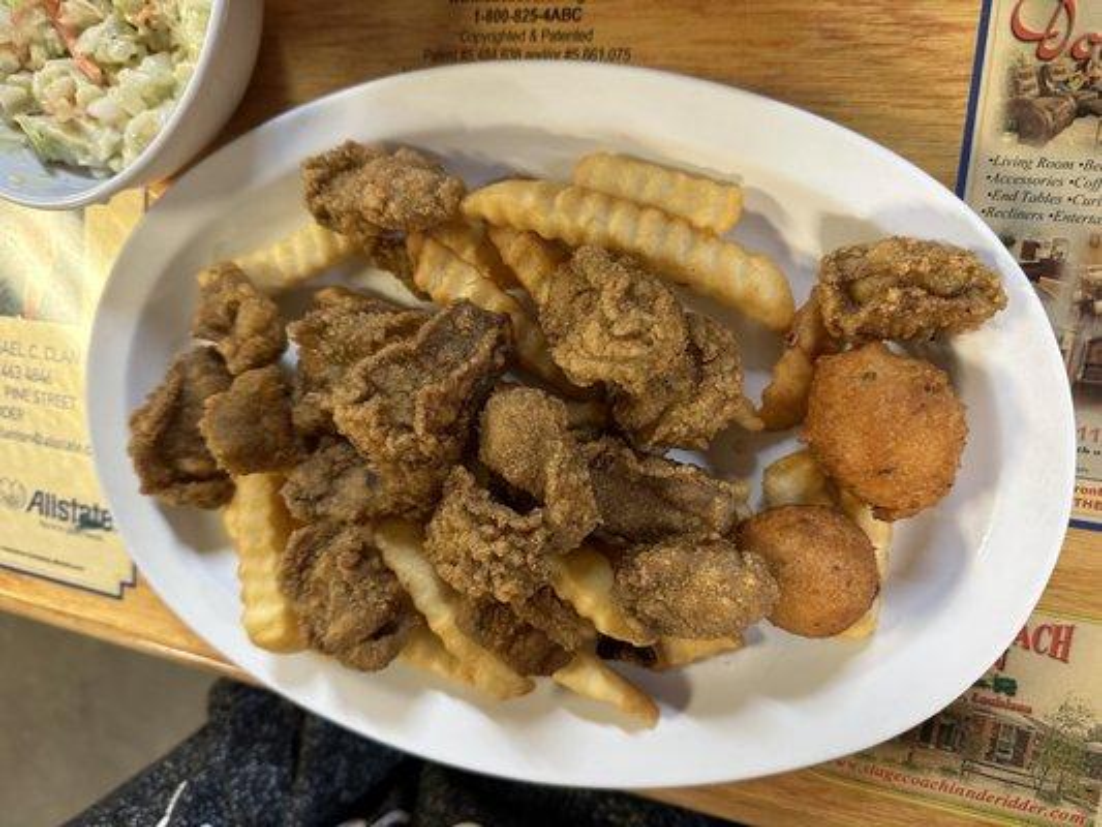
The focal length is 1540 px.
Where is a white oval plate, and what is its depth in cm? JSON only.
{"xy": [784, 222], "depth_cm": 46.0}
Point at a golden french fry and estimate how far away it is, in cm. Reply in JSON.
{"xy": [641, 242], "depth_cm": 43.8}
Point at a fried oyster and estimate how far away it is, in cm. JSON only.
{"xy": [906, 290], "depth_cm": 42.7}
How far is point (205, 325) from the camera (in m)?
0.497
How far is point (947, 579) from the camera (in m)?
0.459
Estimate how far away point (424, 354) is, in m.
0.448
